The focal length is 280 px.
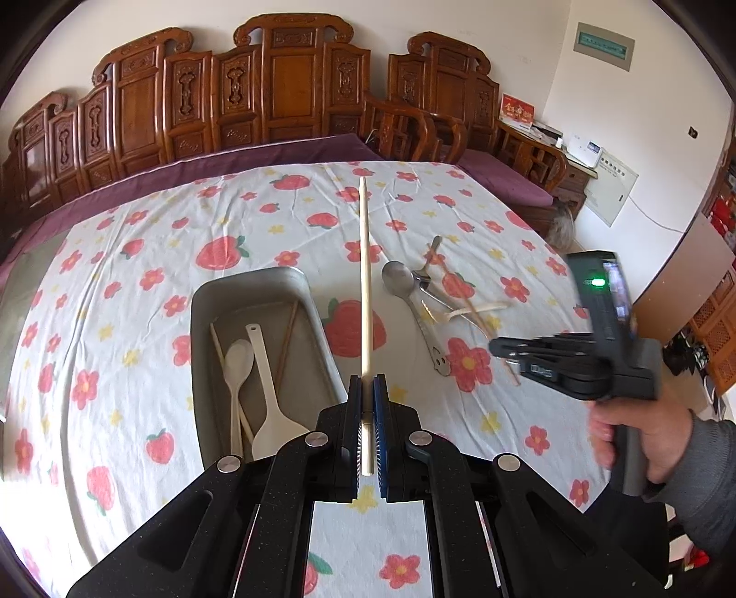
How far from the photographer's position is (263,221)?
0.426 metres

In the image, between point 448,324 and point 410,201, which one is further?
point 410,201

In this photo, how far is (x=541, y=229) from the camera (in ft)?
3.846

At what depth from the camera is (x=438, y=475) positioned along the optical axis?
0.206 ft

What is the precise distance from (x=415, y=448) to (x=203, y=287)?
262mm

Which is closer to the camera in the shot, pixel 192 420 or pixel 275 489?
pixel 275 489

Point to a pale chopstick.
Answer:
(365,295)

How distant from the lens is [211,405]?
21.9cm

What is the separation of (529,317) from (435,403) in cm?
21.3

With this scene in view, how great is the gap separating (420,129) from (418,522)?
2.992 ft

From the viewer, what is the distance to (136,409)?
20.7cm

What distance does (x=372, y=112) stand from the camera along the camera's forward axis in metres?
0.977

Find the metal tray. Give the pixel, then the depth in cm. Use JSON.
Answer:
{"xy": [257, 284], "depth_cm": 28.8}

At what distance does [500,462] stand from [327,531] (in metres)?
0.190

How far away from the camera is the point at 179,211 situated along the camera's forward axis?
0.428m

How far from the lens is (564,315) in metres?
0.381

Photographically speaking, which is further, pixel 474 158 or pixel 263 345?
pixel 474 158

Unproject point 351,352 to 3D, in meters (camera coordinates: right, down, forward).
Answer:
(-0.017, 0.041, 0.294)

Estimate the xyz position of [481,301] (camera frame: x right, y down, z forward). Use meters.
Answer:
(0.157, -0.015, 0.369)
